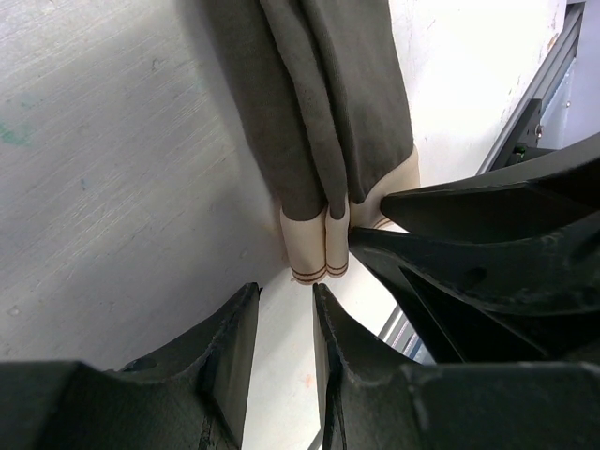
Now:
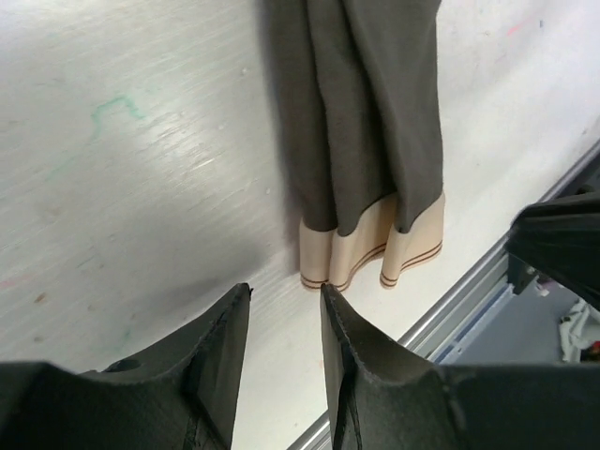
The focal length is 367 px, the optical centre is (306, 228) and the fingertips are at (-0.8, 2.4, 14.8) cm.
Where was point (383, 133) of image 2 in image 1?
[336, 108]
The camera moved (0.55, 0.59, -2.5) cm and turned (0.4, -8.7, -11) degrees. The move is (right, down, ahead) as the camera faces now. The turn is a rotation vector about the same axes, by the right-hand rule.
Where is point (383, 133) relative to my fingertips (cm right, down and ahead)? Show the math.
In image 1: (336, 108)
Lens distortion: small
With the camera's turn undone = (336, 108) rotated by (-0.4, 8.7, 11) degrees = (416, 121)
Parallax in x = 416 − 383 = 33 px
Pixels from centre = 416 − 306 = 110 px
Depth = (focal length × move right − pixels from centre × move ahead) / parallax = (367 × 0.55 − 110 × (-2.5)) / 33 = (201.85 − (-275)) / 33 = 476.85 / 33 = 14.5 cm
Right of the camera = (x − centre x) × depth / focal length = (383 − 306) × 14.5 / 367 = 3.0 cm
Down from the camera = (y − centre y) × depth / focal length = (133 − 228) × 14.5 / 367 = -3.8 cm
Offset = (right, down, depth) − fingertips = (3.0, -3.8, 14.5) − (-0.8, 2.4, 14.8) = (3.8, -6.2, -0.3) cm
Is that point where the fingertips would close? no
